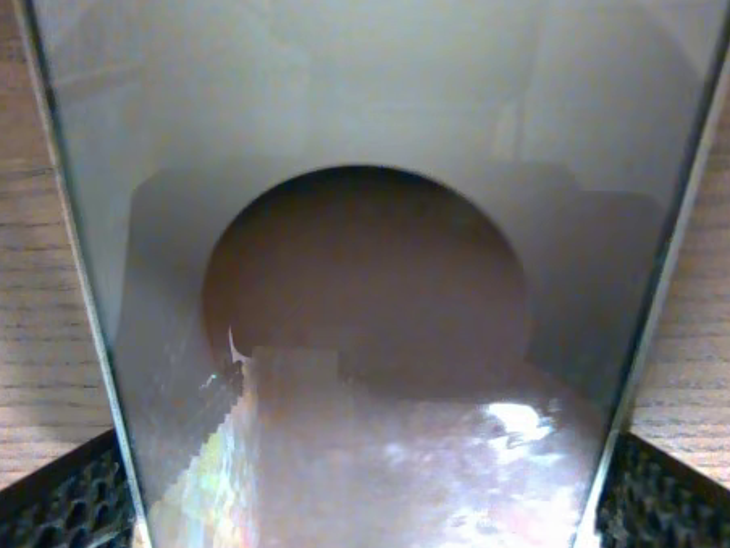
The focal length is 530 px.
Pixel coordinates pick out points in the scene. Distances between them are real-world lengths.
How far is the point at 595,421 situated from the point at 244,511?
0.064m

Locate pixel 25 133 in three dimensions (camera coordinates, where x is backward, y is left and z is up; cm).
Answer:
(-7.1, 4.6, 1.9)

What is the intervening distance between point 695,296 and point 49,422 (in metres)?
0.110

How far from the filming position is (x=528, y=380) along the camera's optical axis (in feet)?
0.273

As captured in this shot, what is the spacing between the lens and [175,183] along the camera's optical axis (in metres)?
0.071

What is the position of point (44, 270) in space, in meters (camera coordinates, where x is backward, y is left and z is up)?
(-0.080, 0.048, 0.000)

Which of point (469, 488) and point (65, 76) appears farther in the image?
point (469, 488)

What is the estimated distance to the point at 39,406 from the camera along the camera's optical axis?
91 mm

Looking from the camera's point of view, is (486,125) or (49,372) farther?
(49,372)

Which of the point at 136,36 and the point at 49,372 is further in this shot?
the point at 49,372

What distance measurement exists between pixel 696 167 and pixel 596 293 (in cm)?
2.2

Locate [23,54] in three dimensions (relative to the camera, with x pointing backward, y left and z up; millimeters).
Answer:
(-66, 43, 28)

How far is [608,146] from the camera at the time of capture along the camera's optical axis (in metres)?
0.068

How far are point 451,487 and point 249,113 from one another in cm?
7.0

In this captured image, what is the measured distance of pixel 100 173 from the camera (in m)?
0.071

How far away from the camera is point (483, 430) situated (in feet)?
0.287

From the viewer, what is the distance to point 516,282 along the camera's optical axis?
0.076m

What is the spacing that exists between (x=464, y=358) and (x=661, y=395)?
3.6 centimetres

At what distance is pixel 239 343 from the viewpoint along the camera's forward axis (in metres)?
0.081

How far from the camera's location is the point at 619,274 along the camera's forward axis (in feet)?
0.250
